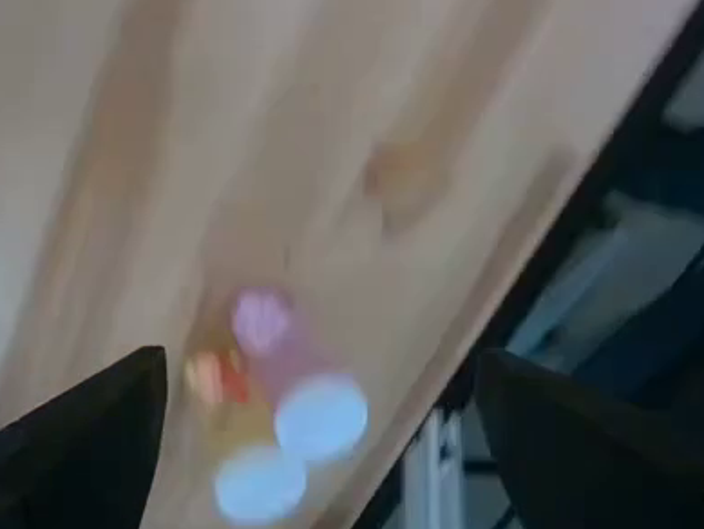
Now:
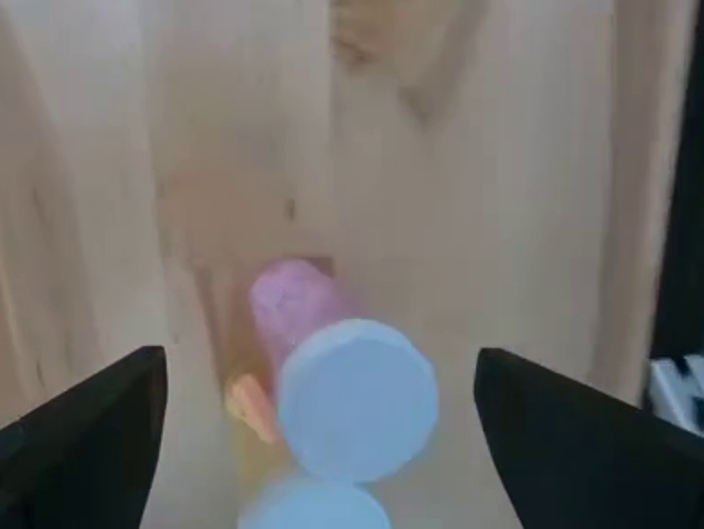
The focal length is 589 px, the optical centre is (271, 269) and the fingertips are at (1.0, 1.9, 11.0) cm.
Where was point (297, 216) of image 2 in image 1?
[291, 263]
